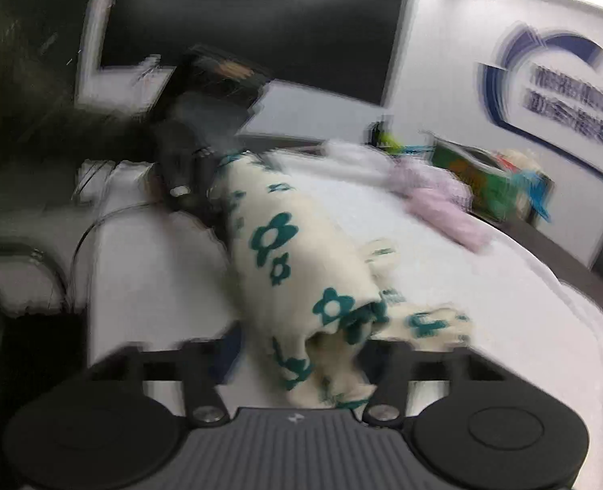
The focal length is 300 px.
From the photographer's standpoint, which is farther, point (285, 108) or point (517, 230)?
point (285, 108)

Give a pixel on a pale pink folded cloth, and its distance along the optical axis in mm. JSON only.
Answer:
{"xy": [446, 210], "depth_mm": 449}

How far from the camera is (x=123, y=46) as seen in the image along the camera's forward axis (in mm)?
1360

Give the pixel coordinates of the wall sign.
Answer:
(558, 101)

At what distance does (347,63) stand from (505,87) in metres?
1.445

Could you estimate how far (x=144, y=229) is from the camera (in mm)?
313

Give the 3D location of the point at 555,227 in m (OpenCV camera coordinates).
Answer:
(2.003, -0.165, 1.717)

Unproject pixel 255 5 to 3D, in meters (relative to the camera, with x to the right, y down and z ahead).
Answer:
(-0.331, -1.743, 1.626)

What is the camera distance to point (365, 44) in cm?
217.2

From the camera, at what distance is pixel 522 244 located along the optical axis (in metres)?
0.542

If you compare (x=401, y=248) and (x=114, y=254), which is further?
(x=401, y=248)

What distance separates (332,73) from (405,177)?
6.970 feet

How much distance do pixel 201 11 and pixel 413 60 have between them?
6.783 feet

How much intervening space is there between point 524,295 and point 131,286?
19.12 inches

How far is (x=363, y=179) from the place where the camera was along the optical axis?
0.581 meters

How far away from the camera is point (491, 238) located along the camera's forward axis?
1.639 feet

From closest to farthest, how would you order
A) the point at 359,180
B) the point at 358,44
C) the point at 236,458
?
the point at 236,458 → the point at 359,180 → the point at 358,44

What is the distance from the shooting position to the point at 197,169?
0.223 metres

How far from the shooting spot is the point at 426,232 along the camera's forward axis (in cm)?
45.2

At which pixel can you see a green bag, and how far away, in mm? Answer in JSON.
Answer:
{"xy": [487, 182], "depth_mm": 599}
